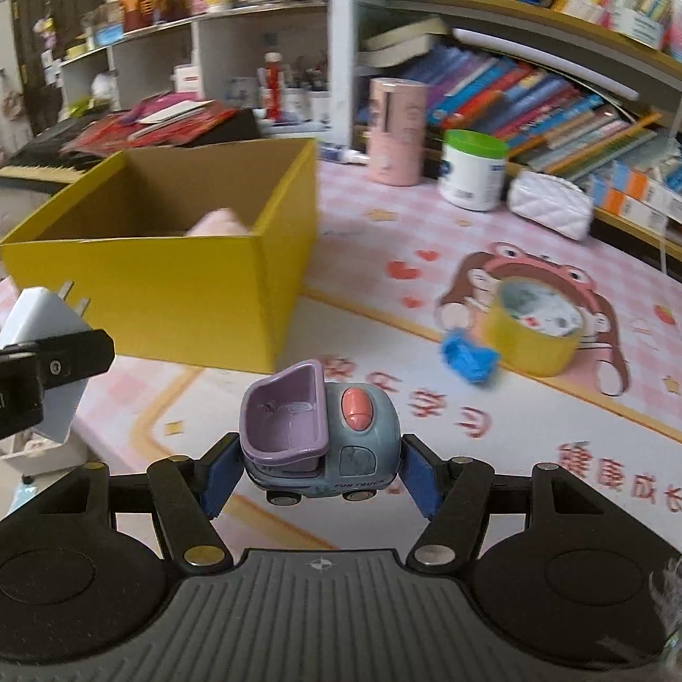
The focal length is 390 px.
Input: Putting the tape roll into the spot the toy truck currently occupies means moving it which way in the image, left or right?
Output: left
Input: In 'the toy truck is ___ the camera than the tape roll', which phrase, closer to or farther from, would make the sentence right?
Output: closer to
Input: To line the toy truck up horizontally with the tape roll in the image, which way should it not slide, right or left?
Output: left
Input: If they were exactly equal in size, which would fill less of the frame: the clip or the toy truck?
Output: the clip
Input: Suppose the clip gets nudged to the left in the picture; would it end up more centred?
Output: yes
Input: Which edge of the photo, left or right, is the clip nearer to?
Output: right
